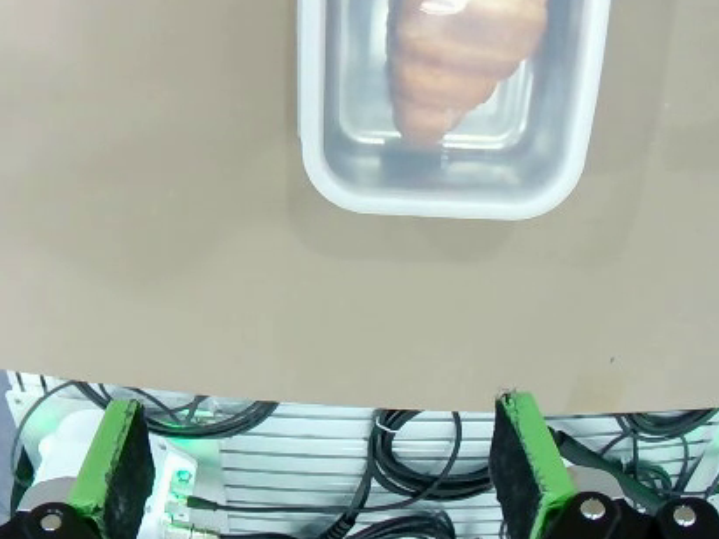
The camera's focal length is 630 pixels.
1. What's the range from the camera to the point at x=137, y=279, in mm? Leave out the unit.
386
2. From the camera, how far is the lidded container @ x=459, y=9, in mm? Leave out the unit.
261
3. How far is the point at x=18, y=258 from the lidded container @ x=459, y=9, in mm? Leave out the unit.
313
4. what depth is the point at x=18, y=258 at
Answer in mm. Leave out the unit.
377
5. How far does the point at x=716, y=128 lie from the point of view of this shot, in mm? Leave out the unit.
338
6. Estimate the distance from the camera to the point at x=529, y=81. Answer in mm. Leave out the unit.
326
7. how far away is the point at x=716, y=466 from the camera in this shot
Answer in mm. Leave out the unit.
686
